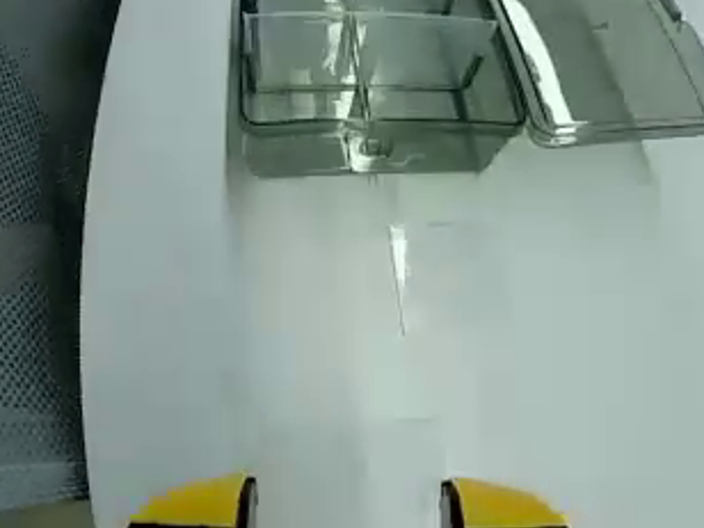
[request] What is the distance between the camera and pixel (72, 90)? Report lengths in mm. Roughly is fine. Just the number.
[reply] 227
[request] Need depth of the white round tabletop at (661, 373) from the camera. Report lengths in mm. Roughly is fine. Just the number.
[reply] 211
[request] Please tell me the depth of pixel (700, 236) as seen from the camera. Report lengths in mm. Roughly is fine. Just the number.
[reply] 241
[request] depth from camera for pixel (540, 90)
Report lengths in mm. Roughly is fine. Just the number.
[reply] 203
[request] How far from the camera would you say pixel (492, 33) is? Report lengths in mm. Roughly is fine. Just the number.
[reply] 198
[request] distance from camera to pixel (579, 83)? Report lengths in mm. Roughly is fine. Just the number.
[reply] 203
